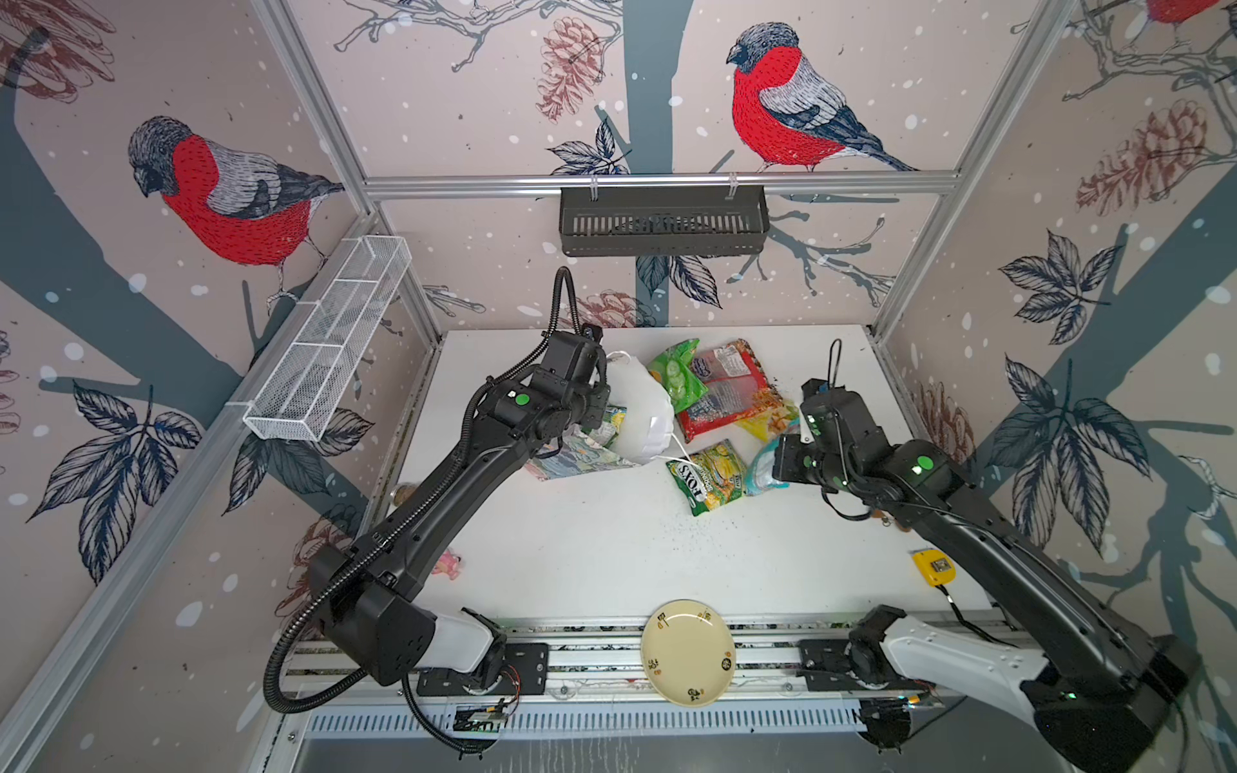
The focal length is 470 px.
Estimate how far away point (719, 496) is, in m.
0.917
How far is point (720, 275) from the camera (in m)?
1.159
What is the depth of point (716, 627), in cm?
78.2
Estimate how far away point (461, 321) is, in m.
1.249
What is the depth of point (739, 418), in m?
1.007
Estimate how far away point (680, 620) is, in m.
0.796
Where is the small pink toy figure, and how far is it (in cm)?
(448, 565), 83.2 cm
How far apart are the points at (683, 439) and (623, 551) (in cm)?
26.9
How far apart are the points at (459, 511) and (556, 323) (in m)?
0.248
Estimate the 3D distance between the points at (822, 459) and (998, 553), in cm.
19.7
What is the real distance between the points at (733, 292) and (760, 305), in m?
0.087
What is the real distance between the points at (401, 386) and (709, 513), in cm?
79.0
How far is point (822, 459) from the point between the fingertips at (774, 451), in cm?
15.4
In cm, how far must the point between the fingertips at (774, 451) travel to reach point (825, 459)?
16.1
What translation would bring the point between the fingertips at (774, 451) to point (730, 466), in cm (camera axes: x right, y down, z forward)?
-2.9, 6.2, 19.7
